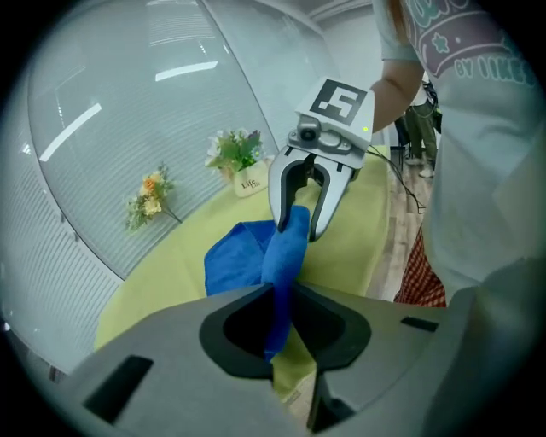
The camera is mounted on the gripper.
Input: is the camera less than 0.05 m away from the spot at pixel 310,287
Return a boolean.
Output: false
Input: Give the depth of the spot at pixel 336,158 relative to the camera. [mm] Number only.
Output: 139
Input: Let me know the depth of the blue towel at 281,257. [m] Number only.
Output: 0.126
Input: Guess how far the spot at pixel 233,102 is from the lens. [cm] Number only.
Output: 52.4
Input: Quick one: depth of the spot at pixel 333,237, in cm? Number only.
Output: 15.7
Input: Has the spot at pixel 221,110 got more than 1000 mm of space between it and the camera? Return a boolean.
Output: false
